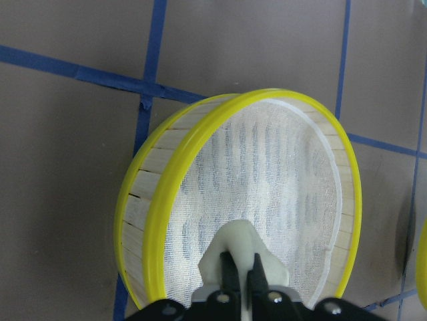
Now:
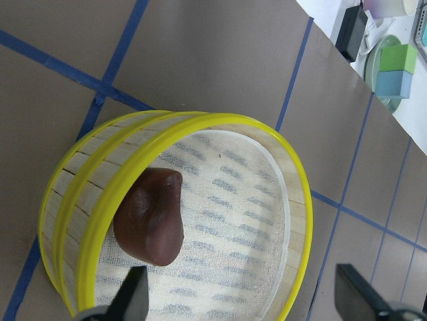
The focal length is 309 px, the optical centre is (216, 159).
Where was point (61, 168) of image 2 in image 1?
[127, 193]
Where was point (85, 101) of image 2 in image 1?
[131, 108]
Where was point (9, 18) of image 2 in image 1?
[22, 31]
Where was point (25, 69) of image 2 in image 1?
[57, 89]
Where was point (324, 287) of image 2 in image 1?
[415, 244]
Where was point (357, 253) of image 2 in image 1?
out of view
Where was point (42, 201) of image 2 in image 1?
[115, 236]
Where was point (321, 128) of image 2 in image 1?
[385, 70]
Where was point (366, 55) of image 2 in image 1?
out of view
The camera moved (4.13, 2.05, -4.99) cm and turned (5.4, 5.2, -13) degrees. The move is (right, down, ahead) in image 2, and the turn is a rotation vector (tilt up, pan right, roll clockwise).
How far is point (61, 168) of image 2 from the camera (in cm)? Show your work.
In image 1: (127, 193)
Lens distortion: small
Without the rotation = (127, 193) rotated by (-5.4, -5.2, 13) degrees = (86, 199)
Shift in y = 199 - 168 = 31 px
Pixels from centre = 199 - 159 = 40 px
Depth = (focal length × move down - pixels from centre × move ahead) / shift = (309 × 2.05 - 40 × (-4.99)) / 31 = (633.45 - (-199.6)) / 31 = 833.05 / 31 = 26.9 cm
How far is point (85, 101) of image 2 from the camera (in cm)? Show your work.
In image 1: (131, 108)
Lens distortion: small
Without the rotation = (131, 108) rotated by (-5.4, -5.2, 13) degrees = (112, 115)
Shift in x = 112 - 85 = 27 px
Pixels from centre = 112 - 216 = -104 px
Depth = (focal length × move right - pixels from centre × move ahead) / shift = (309 × 4.13 - (-104) × (-4.99)) / 27 = (1276.17 - 518.96) / 27 = 757.21 / 27 = 28.0 cm
